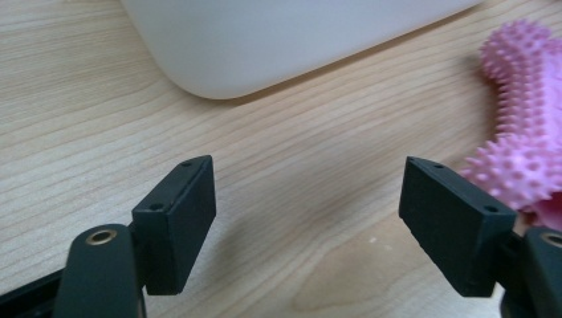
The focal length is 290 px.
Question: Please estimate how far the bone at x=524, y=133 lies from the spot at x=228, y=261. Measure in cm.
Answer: ~13.5cm.

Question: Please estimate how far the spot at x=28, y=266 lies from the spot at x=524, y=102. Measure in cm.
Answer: ~21.7cm.

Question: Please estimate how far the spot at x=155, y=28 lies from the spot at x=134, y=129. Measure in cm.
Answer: ~5.0cm.

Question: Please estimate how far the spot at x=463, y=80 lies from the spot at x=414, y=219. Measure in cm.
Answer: ~12.7cm.

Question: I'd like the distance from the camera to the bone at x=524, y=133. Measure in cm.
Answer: ~12.2cm.

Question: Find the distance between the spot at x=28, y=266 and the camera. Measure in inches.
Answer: ~4.2in.

